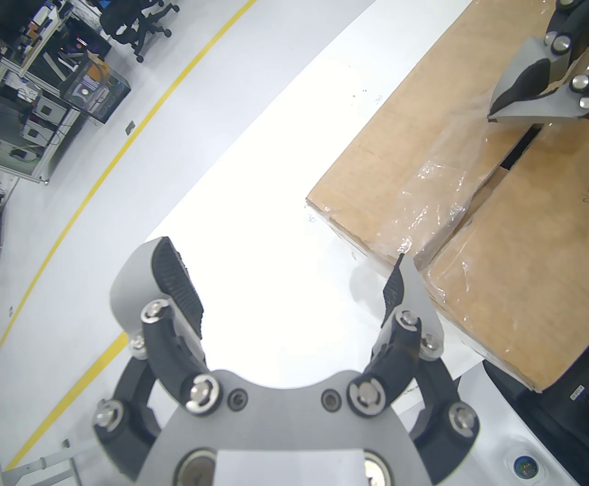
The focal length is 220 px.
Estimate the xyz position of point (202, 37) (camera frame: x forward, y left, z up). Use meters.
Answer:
(1.738, 0.708, 1.750)

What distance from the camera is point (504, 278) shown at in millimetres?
148

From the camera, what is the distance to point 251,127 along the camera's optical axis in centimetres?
49.8

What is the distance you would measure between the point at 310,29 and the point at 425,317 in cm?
182.7

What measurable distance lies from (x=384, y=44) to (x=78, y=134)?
3.364m

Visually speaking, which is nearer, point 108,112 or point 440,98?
point 440,98

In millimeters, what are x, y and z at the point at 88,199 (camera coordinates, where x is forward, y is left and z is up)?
(1954, 1847, 426)

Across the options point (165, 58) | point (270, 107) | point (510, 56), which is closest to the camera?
point (510, 56)

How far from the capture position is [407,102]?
20.3 centimetres

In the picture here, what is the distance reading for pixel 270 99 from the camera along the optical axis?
1.306 metres

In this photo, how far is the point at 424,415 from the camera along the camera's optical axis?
2.69 inches

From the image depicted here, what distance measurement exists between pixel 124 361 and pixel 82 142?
7.866 ft

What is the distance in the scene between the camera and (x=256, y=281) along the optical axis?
16.60 inches

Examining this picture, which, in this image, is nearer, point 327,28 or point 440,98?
point 440,98

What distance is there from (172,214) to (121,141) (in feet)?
6.626

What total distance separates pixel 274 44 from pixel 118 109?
1.743 m

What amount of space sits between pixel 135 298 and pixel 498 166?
0.833 feet

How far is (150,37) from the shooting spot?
7.019 ft

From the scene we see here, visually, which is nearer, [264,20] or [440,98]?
[440,98]

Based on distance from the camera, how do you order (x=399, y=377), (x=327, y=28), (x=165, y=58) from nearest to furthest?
(x=399, y=377)
(x=327, y=28)
(x=165, y=58)

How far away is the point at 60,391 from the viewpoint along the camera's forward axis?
1.612 meters

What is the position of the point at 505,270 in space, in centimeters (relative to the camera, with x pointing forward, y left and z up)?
(14.9, -15.7, -1.8)

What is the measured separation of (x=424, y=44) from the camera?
0.373 meters
